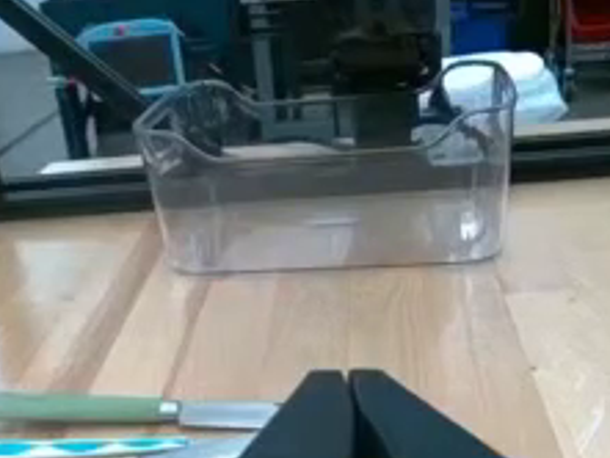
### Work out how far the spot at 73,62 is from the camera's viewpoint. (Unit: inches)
29.3

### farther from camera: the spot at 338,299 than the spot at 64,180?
No.

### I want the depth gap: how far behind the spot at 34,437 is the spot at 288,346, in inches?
2.8

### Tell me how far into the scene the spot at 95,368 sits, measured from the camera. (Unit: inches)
19.6

